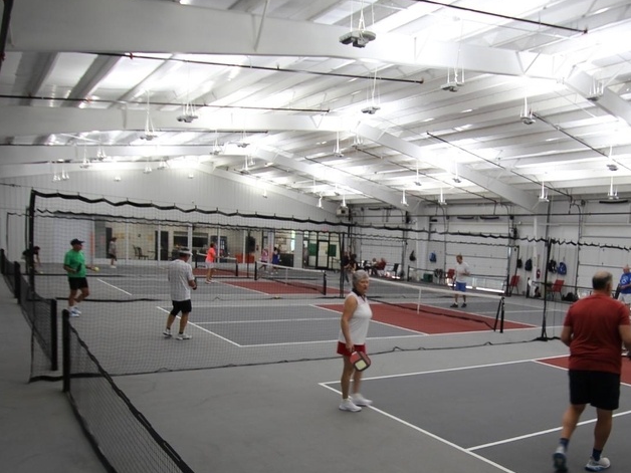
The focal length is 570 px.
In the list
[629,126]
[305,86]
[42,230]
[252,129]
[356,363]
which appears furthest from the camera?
[42,230]

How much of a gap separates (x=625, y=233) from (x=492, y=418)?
20215mm

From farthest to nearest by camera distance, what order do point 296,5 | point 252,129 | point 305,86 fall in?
1. point 252,129
2. point 305,86
3. point 296,5

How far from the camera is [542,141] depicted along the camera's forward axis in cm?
1954

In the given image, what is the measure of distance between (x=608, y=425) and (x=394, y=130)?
18.1 meters

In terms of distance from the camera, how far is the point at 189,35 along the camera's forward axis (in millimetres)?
9960

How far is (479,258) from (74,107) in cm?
2032

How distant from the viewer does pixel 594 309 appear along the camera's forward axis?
5.07 m

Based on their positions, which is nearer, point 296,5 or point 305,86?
point 296,5

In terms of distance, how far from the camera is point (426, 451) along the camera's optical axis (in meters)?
5.70

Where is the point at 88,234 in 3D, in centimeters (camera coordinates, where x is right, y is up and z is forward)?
(-1420, -12, 4006)

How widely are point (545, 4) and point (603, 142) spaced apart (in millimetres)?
9410

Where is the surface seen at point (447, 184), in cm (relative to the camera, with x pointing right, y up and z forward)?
(674, 259, 2852)

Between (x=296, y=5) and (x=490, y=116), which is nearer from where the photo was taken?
(x=296, y=5)

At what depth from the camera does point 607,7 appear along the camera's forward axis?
32.8 feet

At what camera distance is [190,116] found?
727 inches

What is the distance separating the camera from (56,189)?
37.2 meters

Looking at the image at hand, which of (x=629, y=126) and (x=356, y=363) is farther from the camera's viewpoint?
(x=629, y=126)

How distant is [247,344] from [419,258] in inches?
982

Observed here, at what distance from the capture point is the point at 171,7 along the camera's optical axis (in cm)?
978

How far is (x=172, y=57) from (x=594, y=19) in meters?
9.33

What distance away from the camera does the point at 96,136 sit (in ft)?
97.6

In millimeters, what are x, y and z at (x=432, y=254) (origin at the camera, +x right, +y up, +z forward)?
(7082, -1110, 33569)
